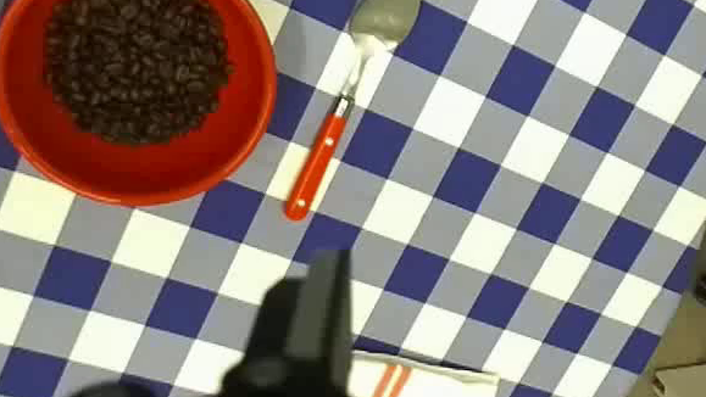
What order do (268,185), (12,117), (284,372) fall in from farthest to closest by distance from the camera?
1. (268,185)
2. (12,117)
3. (284,372)

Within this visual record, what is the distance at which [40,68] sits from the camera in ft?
1.813

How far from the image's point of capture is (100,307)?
2.140ft

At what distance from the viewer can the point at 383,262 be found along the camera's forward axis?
0.688m

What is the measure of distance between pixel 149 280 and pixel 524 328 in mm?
306

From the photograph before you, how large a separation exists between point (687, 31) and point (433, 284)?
0.903 feet

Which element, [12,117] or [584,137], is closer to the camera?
[12,117]

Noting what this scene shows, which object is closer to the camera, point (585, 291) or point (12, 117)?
point (12, 117)

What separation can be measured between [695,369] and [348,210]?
48.06 inches

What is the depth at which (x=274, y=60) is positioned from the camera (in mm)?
551

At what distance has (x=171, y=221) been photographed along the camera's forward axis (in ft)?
2.089

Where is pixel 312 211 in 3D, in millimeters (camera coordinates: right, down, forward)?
(-29, 9, 656)

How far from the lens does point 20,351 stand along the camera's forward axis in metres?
0.653

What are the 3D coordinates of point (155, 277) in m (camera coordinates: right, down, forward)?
(-0.140, 0.056, 0.652)

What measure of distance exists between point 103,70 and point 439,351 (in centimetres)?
34.7

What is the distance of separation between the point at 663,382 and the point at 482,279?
1.050m

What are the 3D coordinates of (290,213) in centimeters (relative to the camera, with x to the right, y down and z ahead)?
(-4.4, 1.1, 64.4)

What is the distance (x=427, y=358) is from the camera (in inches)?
28.88

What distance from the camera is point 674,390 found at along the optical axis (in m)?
1.590

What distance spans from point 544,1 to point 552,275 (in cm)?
22.9

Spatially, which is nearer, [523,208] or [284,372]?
[284,372]

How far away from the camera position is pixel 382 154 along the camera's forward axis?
650 mm

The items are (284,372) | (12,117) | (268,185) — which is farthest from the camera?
(268,185)
